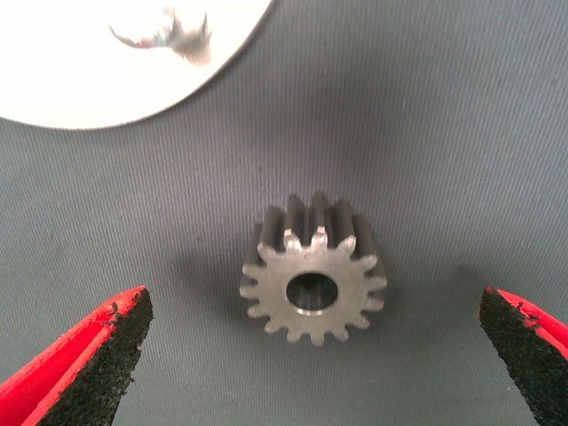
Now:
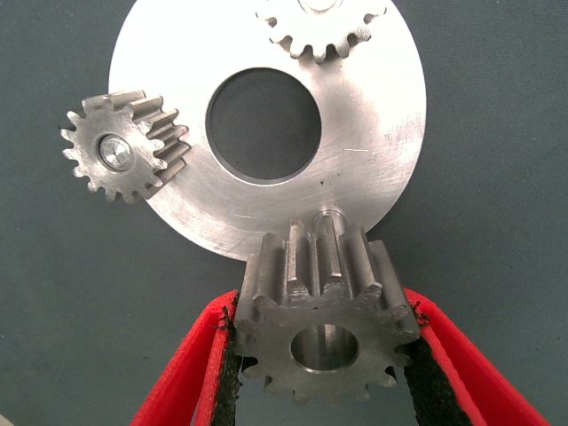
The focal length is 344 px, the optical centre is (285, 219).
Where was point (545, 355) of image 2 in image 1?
out of view
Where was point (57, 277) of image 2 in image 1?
out of view
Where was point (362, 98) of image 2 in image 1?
out of view
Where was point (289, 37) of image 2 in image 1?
out of view
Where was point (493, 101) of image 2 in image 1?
out of view
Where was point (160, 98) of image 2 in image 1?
out of view
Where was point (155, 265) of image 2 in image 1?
out of view
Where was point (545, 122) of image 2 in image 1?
out of view
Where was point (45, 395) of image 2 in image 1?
out of view
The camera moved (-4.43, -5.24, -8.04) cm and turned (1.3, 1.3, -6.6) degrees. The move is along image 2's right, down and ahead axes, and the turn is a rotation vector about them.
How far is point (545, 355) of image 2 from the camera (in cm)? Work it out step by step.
Same point in image 1: out of view, so can't triangulate
Depth by eye ≈ 19.7 cm
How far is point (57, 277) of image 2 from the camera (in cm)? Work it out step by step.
Same point in image 1: out of view, so can't triangulate
Depth by eye ≈ 20.1 cm
